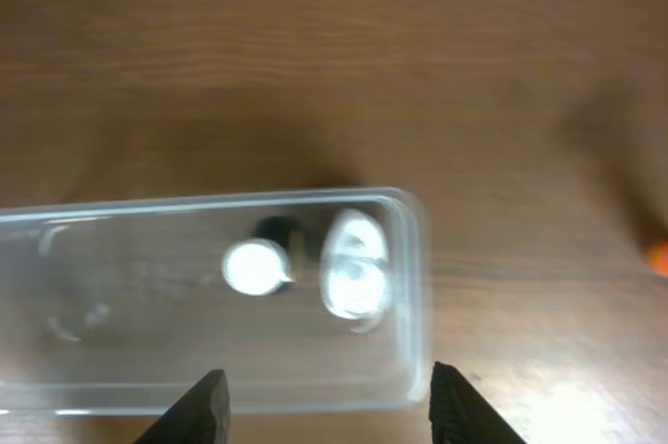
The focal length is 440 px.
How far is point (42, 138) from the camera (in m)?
0.359
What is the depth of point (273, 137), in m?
0.345
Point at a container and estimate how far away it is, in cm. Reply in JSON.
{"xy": [80, 314], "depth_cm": 37.4}
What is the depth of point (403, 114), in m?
0.337
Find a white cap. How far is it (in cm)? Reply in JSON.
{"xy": [256, 264], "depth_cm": 23.8}
